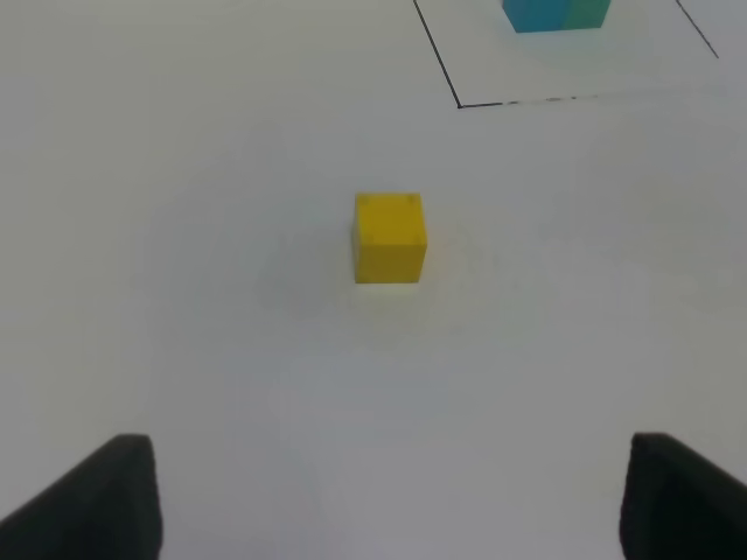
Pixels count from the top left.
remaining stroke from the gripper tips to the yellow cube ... 11 inches
